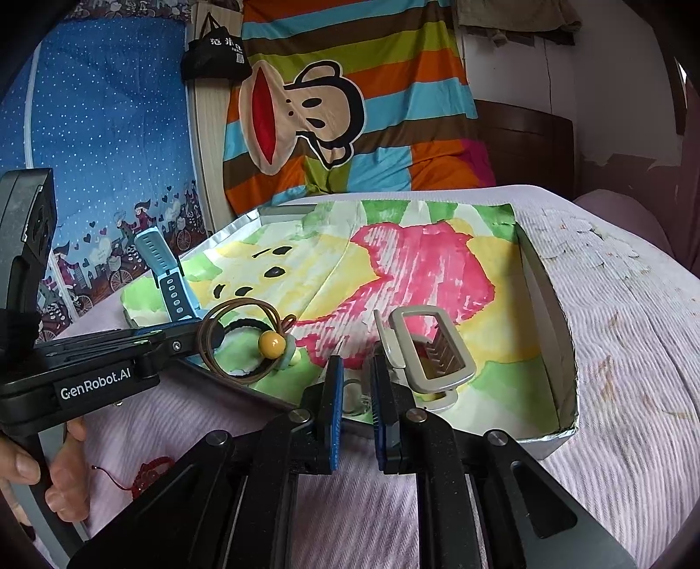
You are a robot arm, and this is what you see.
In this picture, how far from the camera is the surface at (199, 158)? Roughly 101.9cm from the viewpoint.
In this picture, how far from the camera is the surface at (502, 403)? Roughly 12.6cm from the viewpoint.
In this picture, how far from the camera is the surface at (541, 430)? Roughly 10.0cm from the viewpoint.
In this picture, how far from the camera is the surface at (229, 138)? Roughly 112.5cm from the viewpoint.
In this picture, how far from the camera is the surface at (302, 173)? Roughly 112.3cm from the viewpoint.
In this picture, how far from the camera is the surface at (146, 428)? Roughly 12.4cm from the viewpoint.
